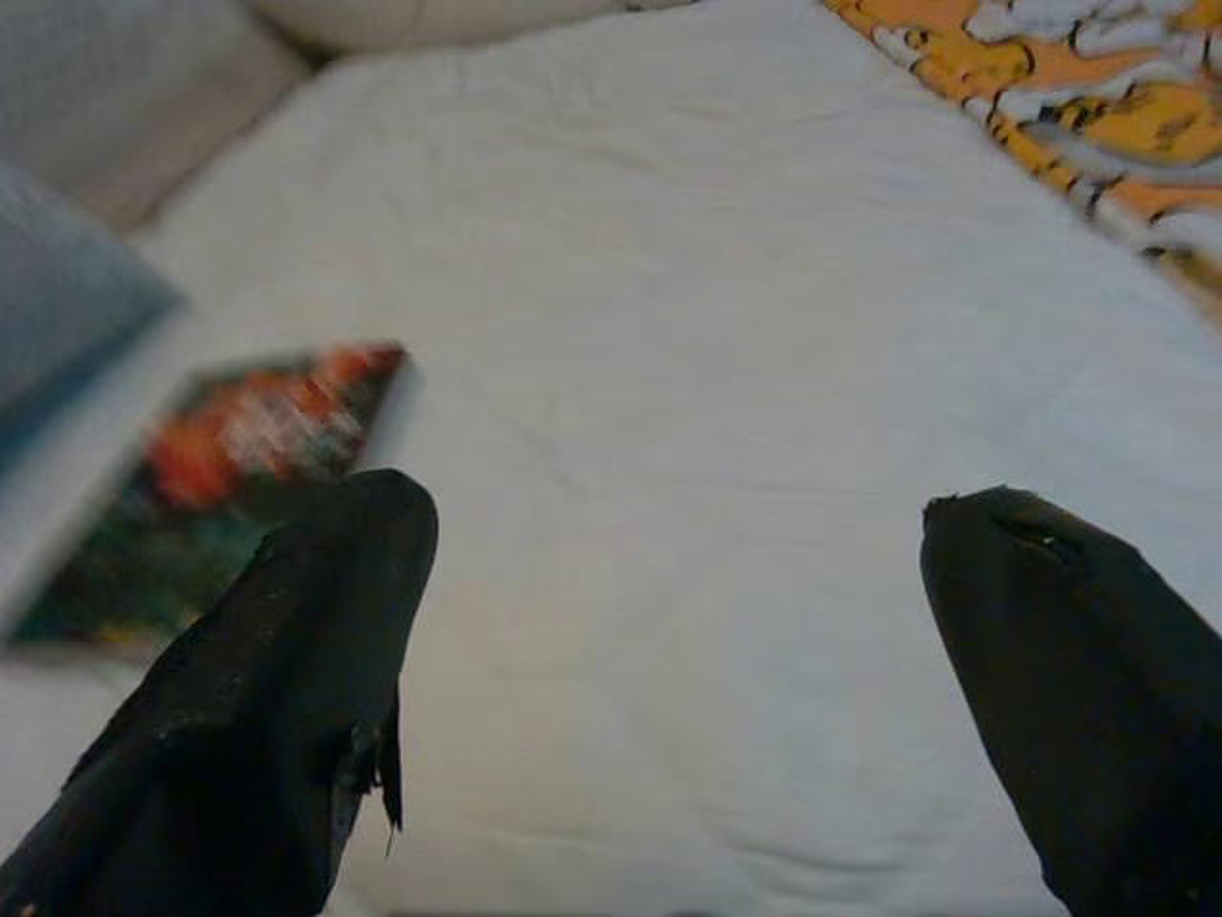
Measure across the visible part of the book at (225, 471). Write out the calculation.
Real size ~ 21.5 cm
Opposite edges: (47, 644), (356, 346)
Size in pixels = sqrt((356 - 47)**2 + (644 - 346)**2) = 429 px
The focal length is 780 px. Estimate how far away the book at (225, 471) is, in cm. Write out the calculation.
Distance from the camera = focal length * real size / size in pixels = 780 * 21.5 / 429 = 39.1 cm
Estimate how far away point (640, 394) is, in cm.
42.4
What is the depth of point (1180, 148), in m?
0.51
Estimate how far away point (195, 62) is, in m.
0.91
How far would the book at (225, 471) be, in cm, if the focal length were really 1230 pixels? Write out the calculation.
Distance from the camera = focal length * real size / size in pixels = 1230 * 21.5 / 429 = 61.6 cm
